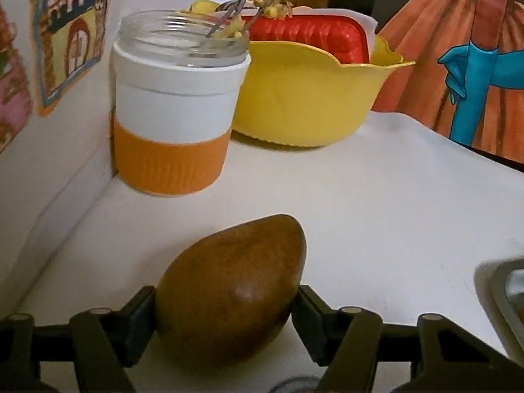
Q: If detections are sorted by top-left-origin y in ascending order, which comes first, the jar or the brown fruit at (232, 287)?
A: the jar
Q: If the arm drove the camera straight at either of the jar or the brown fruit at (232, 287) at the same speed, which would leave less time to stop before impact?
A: the brown fruit
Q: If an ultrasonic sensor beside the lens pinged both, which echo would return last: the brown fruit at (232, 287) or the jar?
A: the jar
